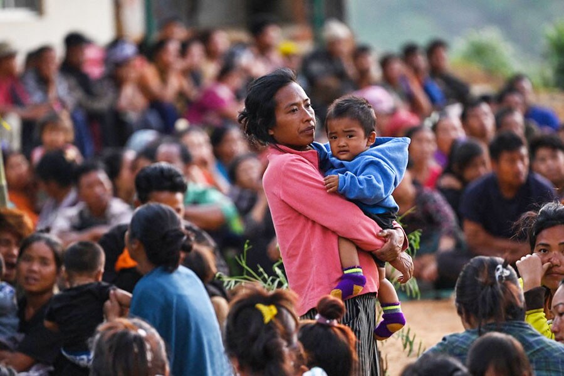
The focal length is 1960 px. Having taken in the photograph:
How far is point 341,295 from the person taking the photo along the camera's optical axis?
851 centimetres

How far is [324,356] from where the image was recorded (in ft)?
26.0

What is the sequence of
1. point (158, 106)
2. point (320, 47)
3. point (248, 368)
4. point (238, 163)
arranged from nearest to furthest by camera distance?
point (248, 368) → point (238, 163) → point (158, 106) → point (320, 47)

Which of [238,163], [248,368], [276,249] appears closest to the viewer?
[248,368]

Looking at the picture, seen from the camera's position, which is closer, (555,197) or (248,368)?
(248,368)

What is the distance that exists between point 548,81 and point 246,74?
12.7m

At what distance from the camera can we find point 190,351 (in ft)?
32.8

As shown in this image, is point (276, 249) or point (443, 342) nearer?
point (443, 342)

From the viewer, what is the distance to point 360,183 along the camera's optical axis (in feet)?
27.7

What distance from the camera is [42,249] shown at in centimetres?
1237

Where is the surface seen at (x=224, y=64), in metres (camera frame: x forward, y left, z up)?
(26.84, 0.79, 1.69)

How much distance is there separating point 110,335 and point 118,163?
37.0ft

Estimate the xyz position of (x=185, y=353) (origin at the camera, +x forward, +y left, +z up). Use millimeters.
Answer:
(9998, 495, -847)

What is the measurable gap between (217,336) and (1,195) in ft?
15.0

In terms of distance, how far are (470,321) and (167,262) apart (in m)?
2.16

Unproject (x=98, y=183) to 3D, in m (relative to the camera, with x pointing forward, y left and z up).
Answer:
(16.48, 1.55, 0.04)

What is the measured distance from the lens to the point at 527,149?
60.8ft

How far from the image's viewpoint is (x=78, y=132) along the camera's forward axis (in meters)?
22.1

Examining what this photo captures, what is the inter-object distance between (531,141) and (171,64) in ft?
22.1

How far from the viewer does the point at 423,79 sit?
96.2ft

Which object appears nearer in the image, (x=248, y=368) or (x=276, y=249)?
(x=248, y=368)

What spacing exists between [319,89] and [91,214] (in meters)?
10.6

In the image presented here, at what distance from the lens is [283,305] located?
308 inches
